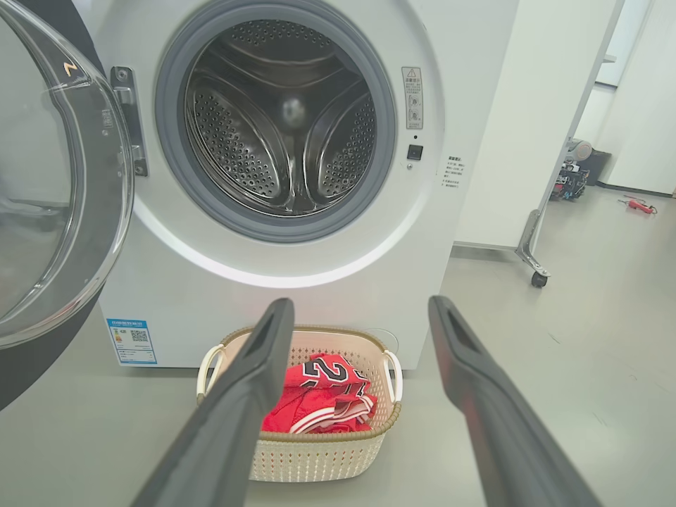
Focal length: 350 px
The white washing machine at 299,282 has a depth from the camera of 24 inches.
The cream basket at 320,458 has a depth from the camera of 19 inches.
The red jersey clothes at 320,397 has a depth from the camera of 21 inches.
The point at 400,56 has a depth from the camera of 18 inches.
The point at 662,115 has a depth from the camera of 102 inches.
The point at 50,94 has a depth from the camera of 13 inches.
